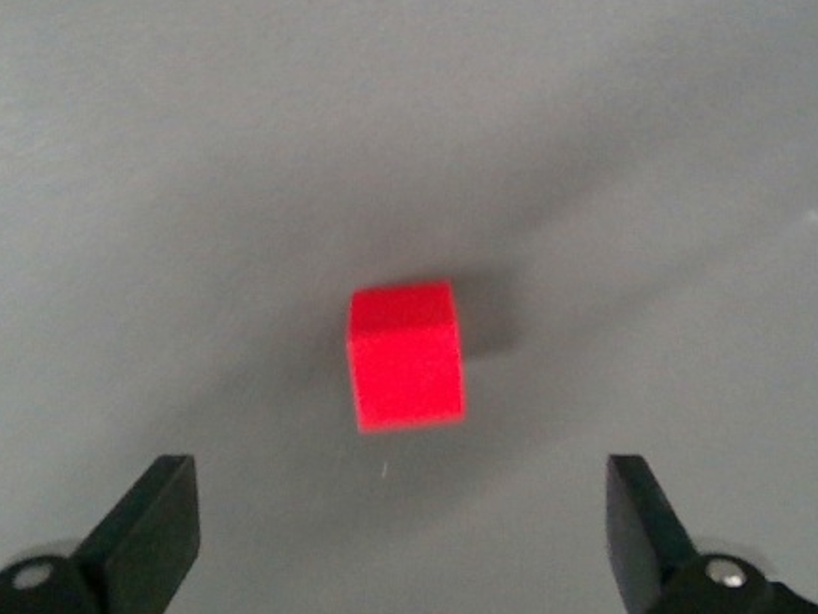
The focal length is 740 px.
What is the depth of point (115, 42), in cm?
22.4
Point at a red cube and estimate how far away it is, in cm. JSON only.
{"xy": [402, 341], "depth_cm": 22.0}
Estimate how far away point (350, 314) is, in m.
0.236
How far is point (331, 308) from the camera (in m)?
0.257
